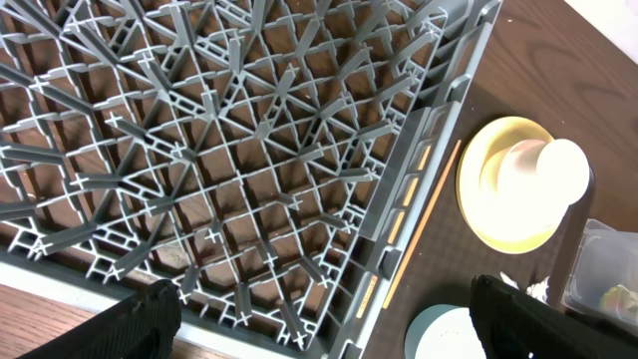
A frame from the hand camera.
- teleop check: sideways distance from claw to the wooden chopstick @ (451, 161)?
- 17.2 cm right
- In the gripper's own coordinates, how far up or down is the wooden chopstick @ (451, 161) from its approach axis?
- 9.4 cm down
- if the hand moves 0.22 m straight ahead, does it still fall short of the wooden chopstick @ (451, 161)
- yes
